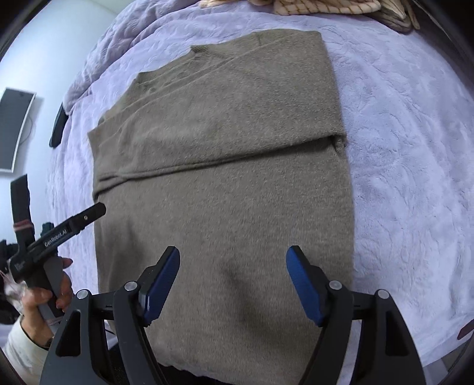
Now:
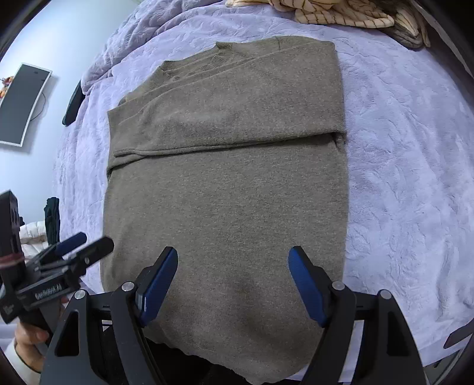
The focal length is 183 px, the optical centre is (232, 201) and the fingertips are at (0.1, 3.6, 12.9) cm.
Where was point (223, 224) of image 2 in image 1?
[216, 251]
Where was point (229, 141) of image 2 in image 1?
[212, 157]
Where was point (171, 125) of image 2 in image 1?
[150, 143]
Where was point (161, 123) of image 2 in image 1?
[139, 142]
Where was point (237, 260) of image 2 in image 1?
[236, 289]
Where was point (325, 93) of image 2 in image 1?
[317, 90]
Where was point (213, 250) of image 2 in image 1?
[208, 280]
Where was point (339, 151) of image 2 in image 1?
[339, 157]
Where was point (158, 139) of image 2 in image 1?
[138, 160]
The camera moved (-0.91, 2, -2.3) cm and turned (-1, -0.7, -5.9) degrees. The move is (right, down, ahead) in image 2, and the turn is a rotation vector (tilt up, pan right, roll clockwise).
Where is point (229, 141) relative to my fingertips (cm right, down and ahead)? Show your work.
Same point in image 1: (212, 157)
Lens distortion: too large to triangulate
Estimated depth ≈ 20.2 cm
Right of the camera ≈ -0.4 cm
Down from the camera ≈ -7.0 cm
Offset = (right, down, depth) - fingertips = (-0.4, -7.0, 20.2) - (0.1, 3.6, 12.9) = (-0.5, -10.6, 7.3) cm
Between the fingers? no
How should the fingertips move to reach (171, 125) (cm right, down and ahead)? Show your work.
Same point in image 1: (150, 143)
Lens distortion: too large to triangulate
Estimated depth ≈ 24.2 cm
Right of the camera ≈ -9.0 cm
Down from the camera ≈ -11.2 cm
Offset = (right, down, depth) - fingertips = (-9.0, -11.2, 24.2) - (0.1, 3.6, 12.9) = (-9.1, -14.8, 11.3) cm
Between the fingers? no
